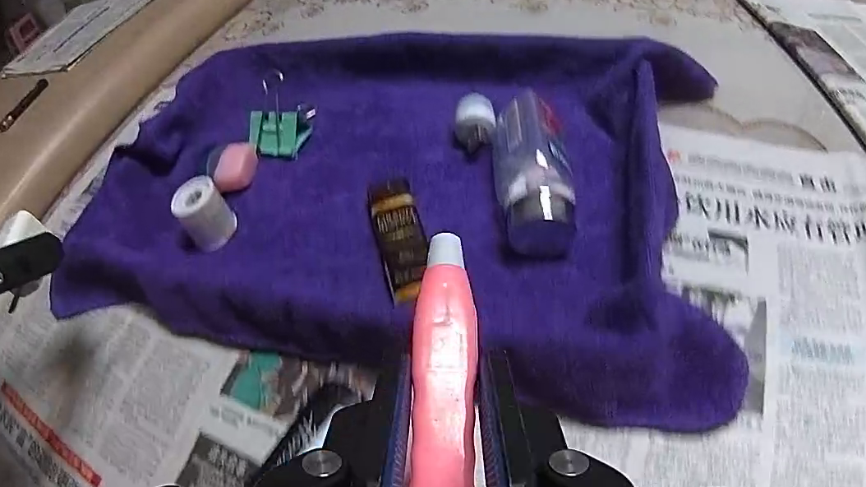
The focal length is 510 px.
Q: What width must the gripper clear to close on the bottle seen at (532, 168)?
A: My estimate is 0.037 m.
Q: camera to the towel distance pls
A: 0.166 m from the camera.
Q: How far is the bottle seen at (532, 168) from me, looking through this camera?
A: About 0.224 m from the camera.
